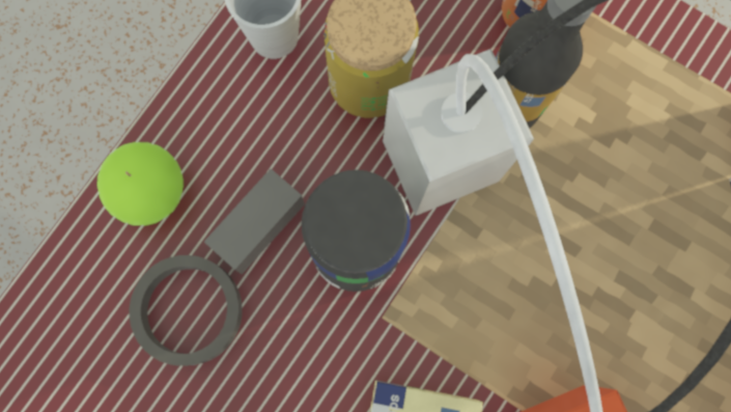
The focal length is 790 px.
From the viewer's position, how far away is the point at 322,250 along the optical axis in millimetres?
566

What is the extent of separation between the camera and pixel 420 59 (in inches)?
29.70

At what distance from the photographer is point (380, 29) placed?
0.615 m

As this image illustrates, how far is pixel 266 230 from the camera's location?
0.679m

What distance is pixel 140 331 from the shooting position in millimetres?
682

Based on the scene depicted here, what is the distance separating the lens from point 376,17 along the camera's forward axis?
2.024 feet

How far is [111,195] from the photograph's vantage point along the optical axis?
2.182 feet

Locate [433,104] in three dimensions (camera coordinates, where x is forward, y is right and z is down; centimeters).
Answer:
(58.9, 5.0, -7.5)

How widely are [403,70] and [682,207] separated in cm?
29.2

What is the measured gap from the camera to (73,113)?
1.388 m

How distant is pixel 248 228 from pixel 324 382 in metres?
0.152

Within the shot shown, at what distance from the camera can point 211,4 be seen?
4.682 feet

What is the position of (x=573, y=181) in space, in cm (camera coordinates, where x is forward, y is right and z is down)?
(73.4, 19.0, -2.3)

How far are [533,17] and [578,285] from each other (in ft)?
0.847

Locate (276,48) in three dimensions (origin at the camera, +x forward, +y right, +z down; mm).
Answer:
(720, -81, -144)
